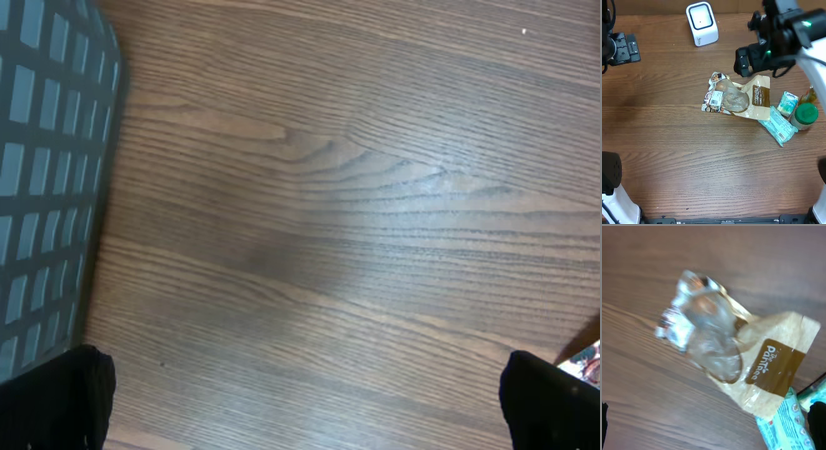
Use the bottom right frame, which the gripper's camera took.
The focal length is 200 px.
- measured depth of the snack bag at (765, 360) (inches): 11
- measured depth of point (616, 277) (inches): 14
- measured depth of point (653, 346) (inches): 14
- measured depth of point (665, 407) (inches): 14
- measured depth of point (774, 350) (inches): 11
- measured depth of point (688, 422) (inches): 14
